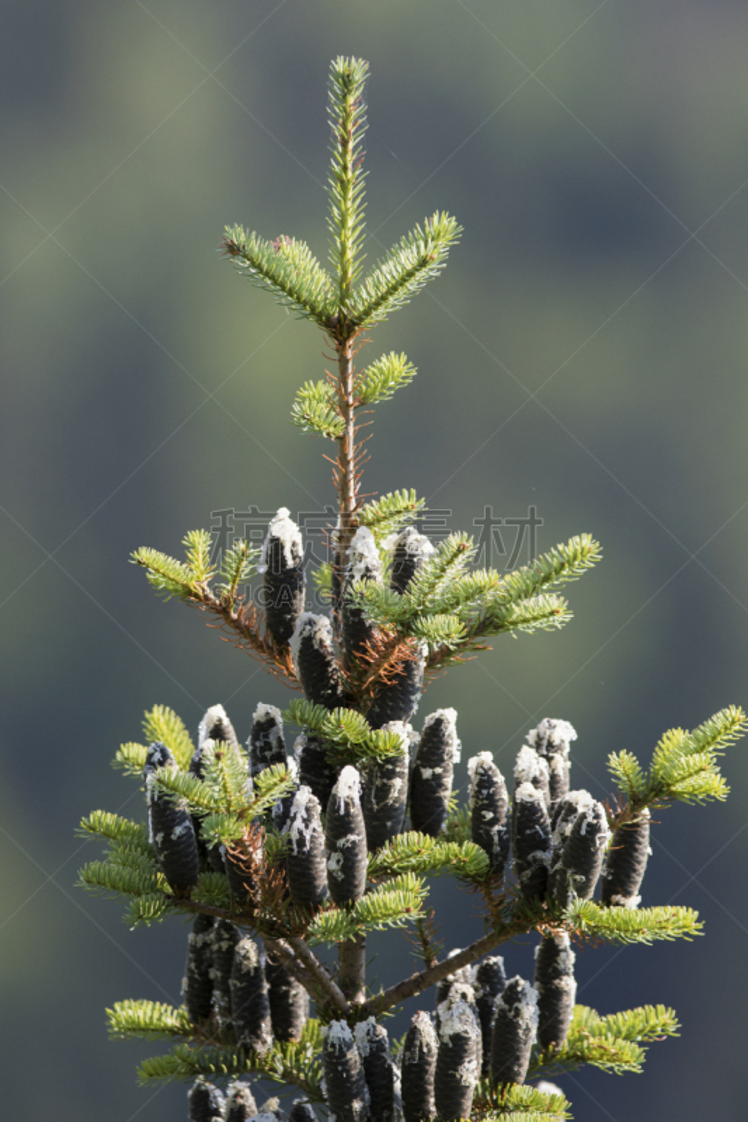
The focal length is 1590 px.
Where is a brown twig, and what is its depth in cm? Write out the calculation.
Pixel: (442, 968)
Edge pixels: (361, 1013), (533, 922)
Size in the image = sqrt((533 - 361)**2 + (1013 - 922)**2) = 195 px
Real size ~ 10.7 cm
Depth = focal length * real size / size in the image = 1590 * 10.7 / 195 = 87.2 cm
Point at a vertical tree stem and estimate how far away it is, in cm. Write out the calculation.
Pixel: (344, 462)
Edge pixels: (336, 610), (347, 338)
Size in the image = sqrt((347 - 336)**2 + (610 - 338)**2) = 272 px
Real size ~ 15.0 cm
Depth = focal length * real size / size in the image = 1590 * 15.0 / 272 = 87.7 cm
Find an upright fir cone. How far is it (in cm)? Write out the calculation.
Pixel: (197, 769)
Edge pixels: (208, 866), (214, 706)
Size in the image = sqrt((214 - 208)**2 + (866 - 706)**2) = 160 px
Real size ~ 8.8 cm
Depth = focal length * real size / size in the image = 1590 * 8.8 / 160 = 87.5 cm
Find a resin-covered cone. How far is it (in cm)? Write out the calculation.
Pixel: (170, 826)
Edge pixels: (152, 744), (187, 895)
Size in the image = sqrt((187 - 152)**2 + (895 - 744)**2) = 155 px
Real size ~ 8.1 cm
Depth = focal length * real size / size in the image = 1590 * 8.1 / 155 = 83.1 cm
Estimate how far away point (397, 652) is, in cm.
81.9
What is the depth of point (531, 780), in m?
0.859
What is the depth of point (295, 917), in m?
0.824
